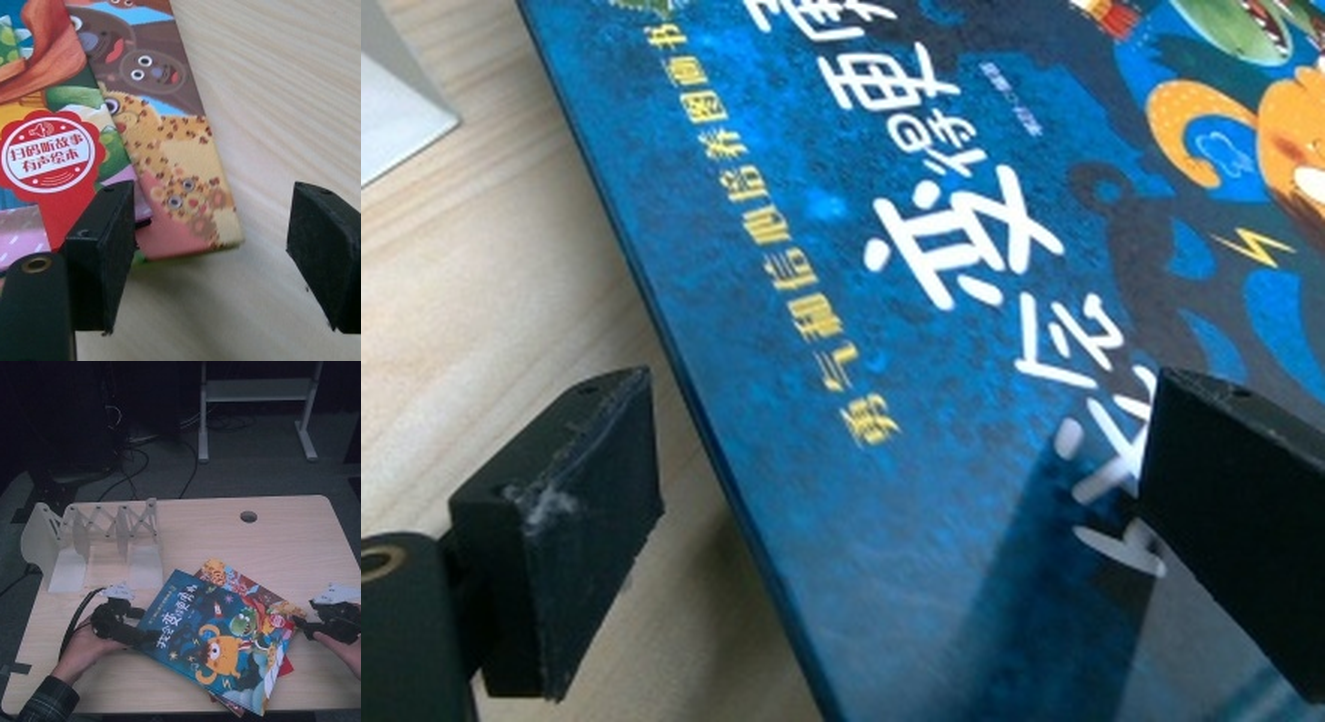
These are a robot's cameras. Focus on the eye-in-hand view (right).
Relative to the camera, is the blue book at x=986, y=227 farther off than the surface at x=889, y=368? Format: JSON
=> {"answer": true}
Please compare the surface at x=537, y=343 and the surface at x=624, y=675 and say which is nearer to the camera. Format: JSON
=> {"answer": "surface at x=624, y=675"}
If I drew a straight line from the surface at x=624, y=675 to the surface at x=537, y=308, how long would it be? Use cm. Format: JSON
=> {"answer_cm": 7.4}
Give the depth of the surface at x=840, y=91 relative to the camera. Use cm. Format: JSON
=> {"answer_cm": 14.6}
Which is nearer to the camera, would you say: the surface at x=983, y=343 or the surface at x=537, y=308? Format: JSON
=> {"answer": "surface at x=983, y=343"}
